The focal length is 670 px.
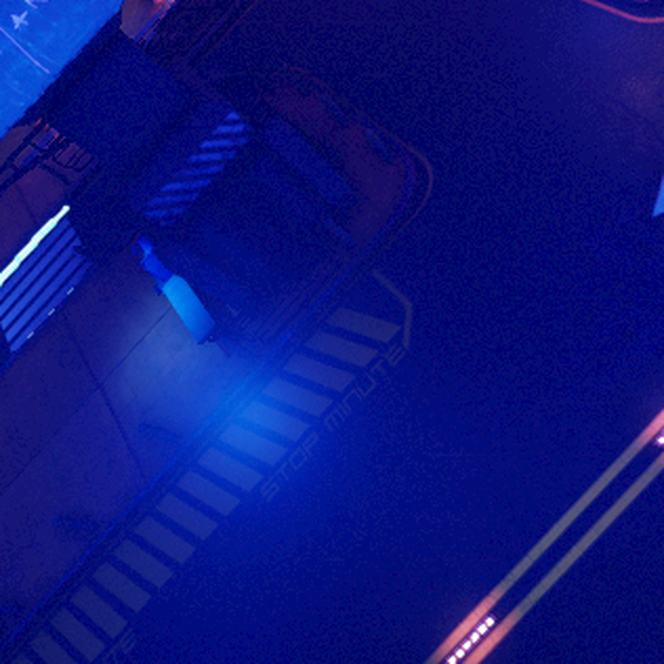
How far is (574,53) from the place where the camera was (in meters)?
14.7

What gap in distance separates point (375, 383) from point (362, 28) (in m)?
11.0

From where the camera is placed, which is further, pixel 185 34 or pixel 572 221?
pixel 185 34

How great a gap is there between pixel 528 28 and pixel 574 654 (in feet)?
45.1

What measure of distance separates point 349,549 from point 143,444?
6.66 metres

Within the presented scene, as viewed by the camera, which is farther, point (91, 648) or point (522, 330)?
point (91, 648)

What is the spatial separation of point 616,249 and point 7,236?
21410mm

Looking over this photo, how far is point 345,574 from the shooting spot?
12.9m

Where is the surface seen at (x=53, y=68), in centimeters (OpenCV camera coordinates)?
(-355, -349, 980)

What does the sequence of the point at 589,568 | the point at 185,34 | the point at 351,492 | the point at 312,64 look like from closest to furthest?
the point at 589,568 → the point at 351,492 → the point at 312,64 → the point at 185,34

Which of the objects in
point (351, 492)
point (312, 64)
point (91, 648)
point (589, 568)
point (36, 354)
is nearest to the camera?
point (589, 568)

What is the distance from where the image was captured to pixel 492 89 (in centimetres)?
1568

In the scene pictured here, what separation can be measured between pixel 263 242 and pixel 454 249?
4.45 metres

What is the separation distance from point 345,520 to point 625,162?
9.09m

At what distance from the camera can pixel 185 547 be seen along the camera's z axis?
15.6 metres

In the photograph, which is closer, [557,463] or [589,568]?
[589,568]

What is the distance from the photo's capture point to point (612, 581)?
10.0 m

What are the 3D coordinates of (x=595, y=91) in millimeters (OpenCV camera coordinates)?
(5763, -5229, 13908)

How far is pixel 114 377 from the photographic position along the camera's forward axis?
1918 cm

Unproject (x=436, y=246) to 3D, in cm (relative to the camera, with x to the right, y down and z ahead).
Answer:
(240, -189, 1479)

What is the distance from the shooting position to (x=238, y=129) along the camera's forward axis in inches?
581

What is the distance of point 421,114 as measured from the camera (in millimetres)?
16726

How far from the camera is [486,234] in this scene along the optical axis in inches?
556
